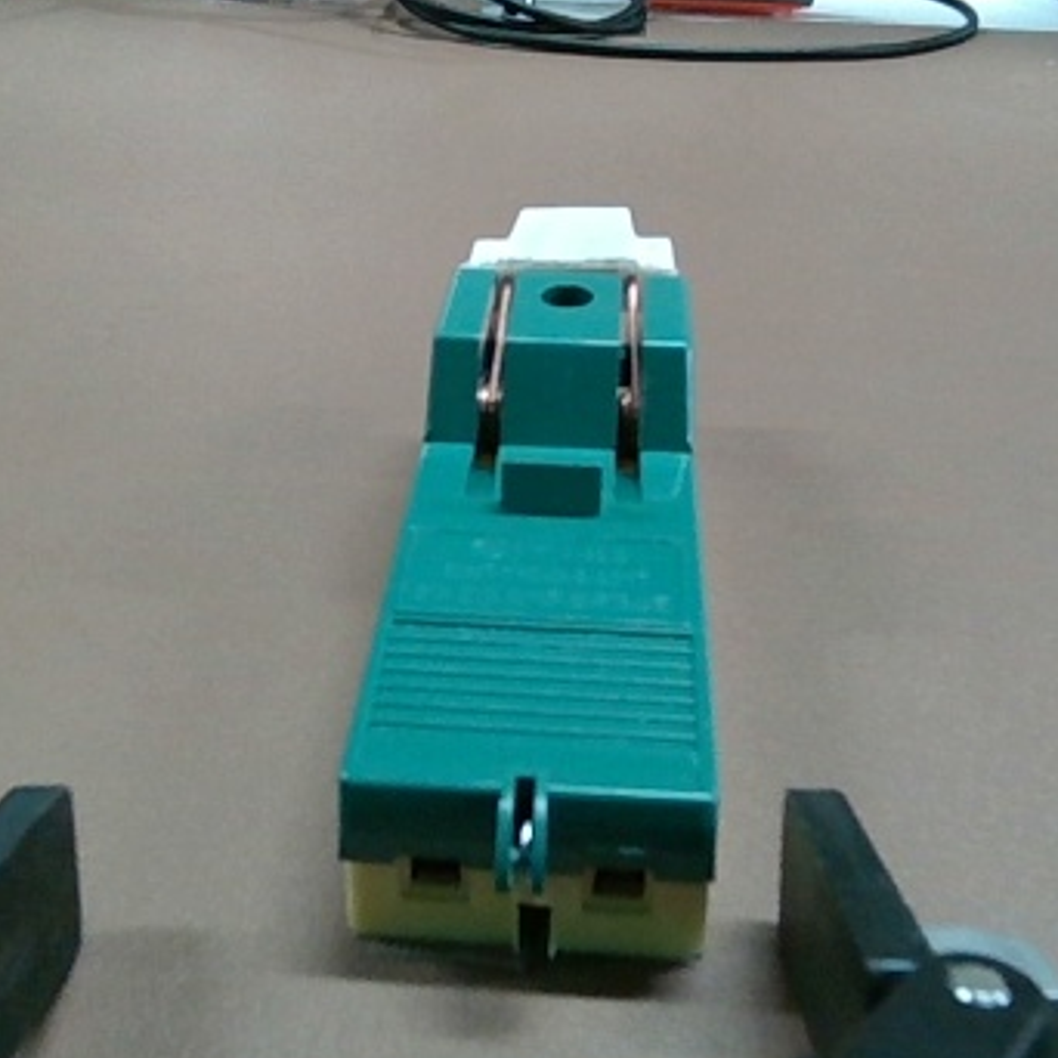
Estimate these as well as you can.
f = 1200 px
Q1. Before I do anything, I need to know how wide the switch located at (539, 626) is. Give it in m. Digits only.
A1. 0.042

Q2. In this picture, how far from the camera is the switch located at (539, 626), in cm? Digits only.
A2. 15.5

